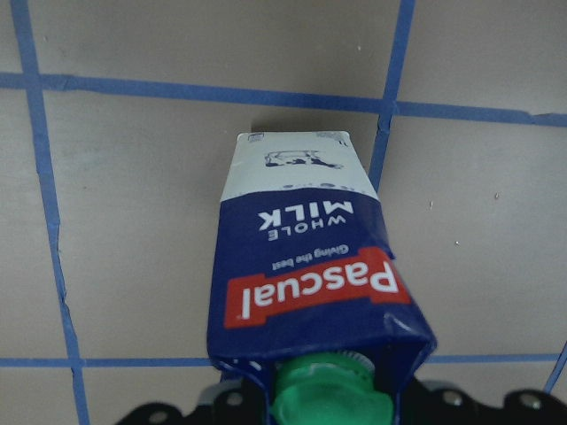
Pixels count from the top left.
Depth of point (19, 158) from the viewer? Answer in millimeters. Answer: About 282 millimeters.
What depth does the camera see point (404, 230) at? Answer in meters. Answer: That's 0.34 meters.
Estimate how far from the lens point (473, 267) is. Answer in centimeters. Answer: The depth is 36 centimeters.
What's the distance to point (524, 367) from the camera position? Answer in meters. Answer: Approximately 0.42 meters.
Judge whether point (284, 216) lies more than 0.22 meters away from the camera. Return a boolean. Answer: False
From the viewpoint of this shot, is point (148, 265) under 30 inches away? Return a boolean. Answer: True
